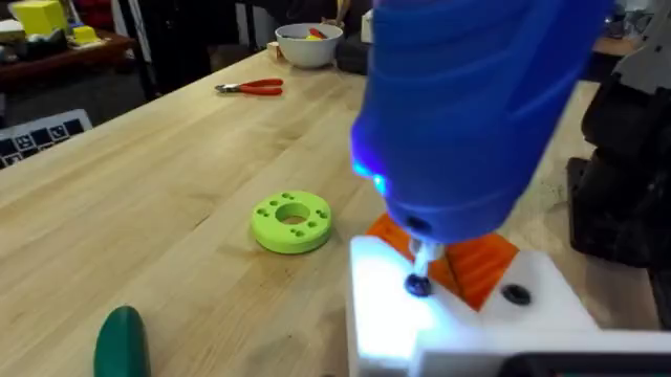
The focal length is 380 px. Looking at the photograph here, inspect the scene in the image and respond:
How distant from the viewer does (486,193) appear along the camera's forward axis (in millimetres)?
86

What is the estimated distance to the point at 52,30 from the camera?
1292 millimetres

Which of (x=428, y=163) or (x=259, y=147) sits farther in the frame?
(x=259, y=147)

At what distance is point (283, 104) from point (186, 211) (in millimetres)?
330

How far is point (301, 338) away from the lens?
31.8cm

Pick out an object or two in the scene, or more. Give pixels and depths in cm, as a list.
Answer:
- keyboard (42, 133): 131.9 cm

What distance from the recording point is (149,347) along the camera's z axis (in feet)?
1.021

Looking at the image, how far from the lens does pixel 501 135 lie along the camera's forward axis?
3.00 inches

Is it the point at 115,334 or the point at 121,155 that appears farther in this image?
the point at 121,155

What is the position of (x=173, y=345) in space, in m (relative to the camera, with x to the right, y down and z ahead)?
(-0.130, 0.125, 0.313)

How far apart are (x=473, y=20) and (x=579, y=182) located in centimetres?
47.0

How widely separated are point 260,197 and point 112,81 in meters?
3.521

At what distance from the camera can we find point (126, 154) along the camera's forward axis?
0.557 m

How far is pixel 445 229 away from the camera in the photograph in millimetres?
98

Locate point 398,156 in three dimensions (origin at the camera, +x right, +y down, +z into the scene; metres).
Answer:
(0.015, -0.008, 0.086)

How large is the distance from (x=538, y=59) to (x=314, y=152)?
19.86 inches

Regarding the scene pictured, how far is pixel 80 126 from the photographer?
1381 mm

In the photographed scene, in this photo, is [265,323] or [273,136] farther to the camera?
[273,136]
